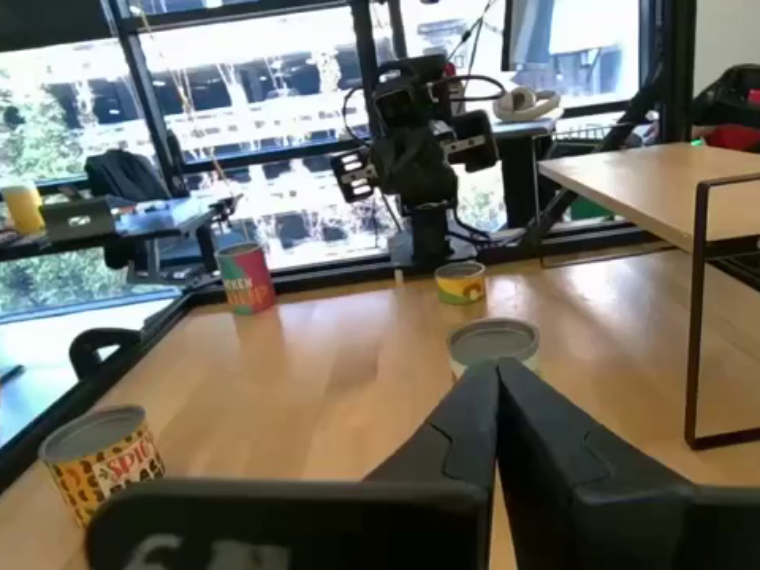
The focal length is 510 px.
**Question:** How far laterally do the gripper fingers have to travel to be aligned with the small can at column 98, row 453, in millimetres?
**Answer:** left by 237

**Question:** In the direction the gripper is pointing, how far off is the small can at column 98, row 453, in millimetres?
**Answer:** 179

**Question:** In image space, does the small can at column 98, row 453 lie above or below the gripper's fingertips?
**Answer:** below

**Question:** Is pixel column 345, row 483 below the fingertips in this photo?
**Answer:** yes

